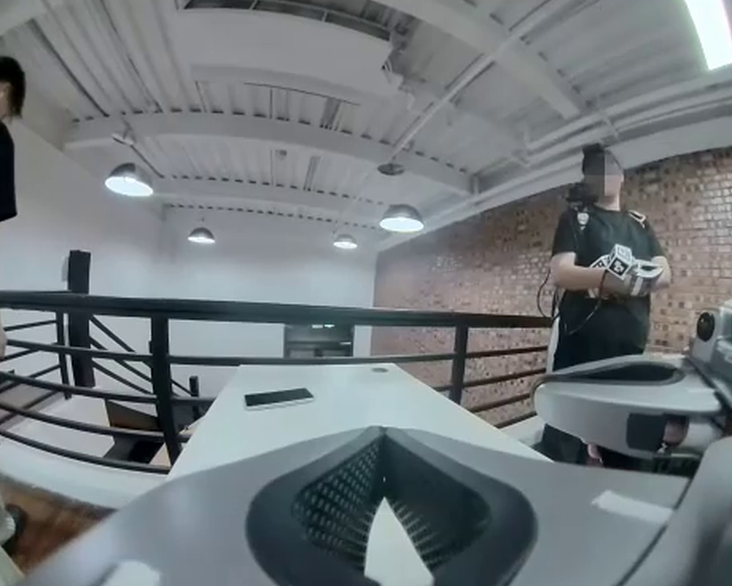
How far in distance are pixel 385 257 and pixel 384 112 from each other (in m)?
4.133

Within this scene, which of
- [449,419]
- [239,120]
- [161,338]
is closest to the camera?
[449,419]

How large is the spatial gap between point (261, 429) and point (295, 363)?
521 millimetres

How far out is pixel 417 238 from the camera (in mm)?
4761

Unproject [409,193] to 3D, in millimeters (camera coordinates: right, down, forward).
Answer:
(785, -1838, 4219)

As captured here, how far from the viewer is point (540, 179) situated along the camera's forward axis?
2.228 meters

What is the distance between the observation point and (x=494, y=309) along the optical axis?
2.845 meters

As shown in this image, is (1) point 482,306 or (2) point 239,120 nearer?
(2) point 239,120

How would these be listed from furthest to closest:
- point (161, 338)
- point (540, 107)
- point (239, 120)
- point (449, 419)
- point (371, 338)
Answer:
1. point (371, 338)
2. point (239, 120)
3. point (540, 107)
4. point (161, 338)
5. point (449, 419)

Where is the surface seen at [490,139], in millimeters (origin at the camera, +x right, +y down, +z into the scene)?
(1263, -1618, 2091)

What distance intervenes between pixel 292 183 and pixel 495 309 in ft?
13.108

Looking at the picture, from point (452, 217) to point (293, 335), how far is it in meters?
4.978

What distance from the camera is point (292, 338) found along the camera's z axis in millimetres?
6413

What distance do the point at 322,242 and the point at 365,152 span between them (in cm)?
368.6

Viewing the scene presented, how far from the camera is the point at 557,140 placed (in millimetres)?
1742

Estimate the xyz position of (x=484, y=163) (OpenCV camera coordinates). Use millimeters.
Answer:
(1582, -1796, 2859)

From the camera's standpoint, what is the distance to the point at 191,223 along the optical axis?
5110 mm

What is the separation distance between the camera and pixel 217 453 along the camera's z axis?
1.025 ft

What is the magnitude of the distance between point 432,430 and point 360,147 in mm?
3072

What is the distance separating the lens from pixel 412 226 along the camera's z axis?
2.784 meters

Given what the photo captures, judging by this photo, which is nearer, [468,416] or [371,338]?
[468,416]

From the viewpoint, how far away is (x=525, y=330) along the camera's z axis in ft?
7.753

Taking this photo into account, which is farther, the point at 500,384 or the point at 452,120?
the point at 500,384
